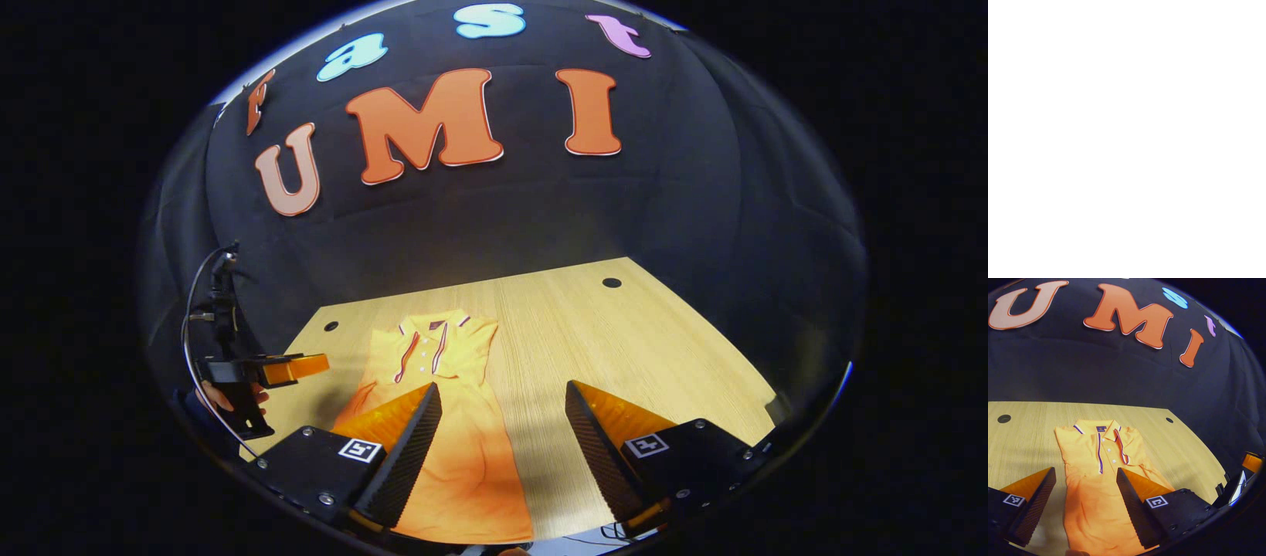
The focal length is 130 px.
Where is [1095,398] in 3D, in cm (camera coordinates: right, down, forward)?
(-14.8, -10.2, 56.5)

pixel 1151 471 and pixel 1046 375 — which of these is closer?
pixel 1151 471

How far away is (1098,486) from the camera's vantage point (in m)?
0.24

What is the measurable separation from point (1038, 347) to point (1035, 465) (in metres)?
0.45

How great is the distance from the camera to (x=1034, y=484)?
0.07m

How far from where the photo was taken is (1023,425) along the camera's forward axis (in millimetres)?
297

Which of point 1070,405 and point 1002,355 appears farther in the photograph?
point 1070,405

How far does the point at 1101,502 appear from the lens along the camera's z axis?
20.8 cm

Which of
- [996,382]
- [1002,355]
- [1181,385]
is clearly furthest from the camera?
[1181,385]

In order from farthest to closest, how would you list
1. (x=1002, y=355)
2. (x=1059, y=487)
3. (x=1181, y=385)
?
(x=1181, y=385)
(x=1002, y=355)
(x=1059, y=487)

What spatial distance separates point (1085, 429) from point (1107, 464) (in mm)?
156

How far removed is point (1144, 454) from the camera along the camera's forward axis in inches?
15.16

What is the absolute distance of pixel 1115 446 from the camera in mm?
378

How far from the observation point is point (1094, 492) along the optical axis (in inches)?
8.78

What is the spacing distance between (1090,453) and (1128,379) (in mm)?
420

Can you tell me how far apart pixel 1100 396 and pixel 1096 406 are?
0.182 feet

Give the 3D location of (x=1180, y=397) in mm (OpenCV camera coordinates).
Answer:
(405, -159, 838)

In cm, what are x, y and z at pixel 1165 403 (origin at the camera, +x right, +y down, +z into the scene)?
(26.8, -10.0, 81.6)

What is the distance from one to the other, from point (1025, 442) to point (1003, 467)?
11.6 centimetres

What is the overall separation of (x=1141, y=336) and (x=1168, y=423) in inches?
20.69

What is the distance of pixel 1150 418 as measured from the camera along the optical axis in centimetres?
66.5

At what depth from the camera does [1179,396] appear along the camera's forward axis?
83.1 centimetres

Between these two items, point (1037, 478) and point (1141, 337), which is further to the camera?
point (1141, 337)
